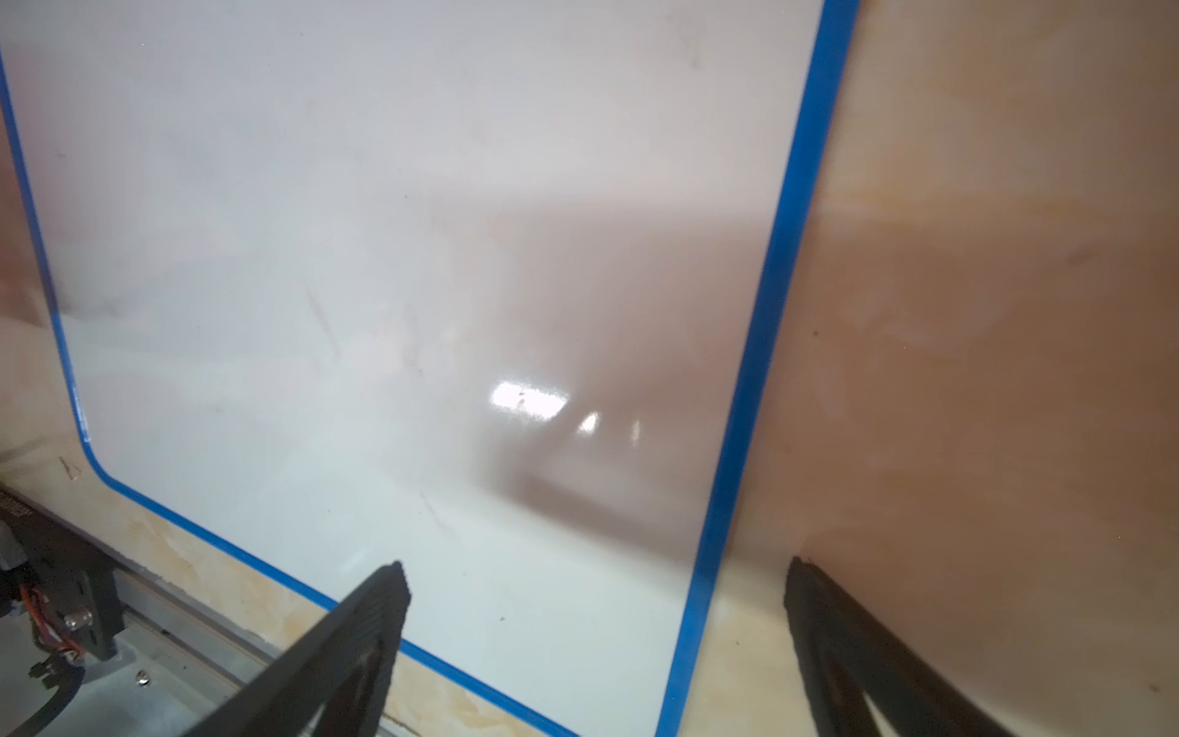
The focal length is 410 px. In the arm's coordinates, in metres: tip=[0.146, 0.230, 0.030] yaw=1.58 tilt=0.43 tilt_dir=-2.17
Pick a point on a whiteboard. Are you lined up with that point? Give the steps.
Whiteboard: at (403, 234)
Spot straight below the gripper: (619, 534)
Error right in the image ≈ -0.064 m
Error up in the image ≈ 0.078 m
Image right, in the arm's axes = (cos(yaw), sin(yaw)) = (cos(1.58), sin(1.58)) = (-0.009, 1.000)
Image up, in the arm's axes = (-sin(yaw), cos(yaw)) = (-1.000, -0.009)
Move = error right × image right + error up × image up = -0.064 × (-0.009, 1.000) + 0.078 × (-1.000, -0.009) = (-0.077, -0.065) m
New position = tip + move = (0.146, 0.230) + (-0.077, -0.065) = (0.069, 0.165) m
Length of the move = √((-0.077)² + (-0.065)²) = 0.101 m
Lined up (within 0.02 m)? 0.101 ≥ 0.02, so no
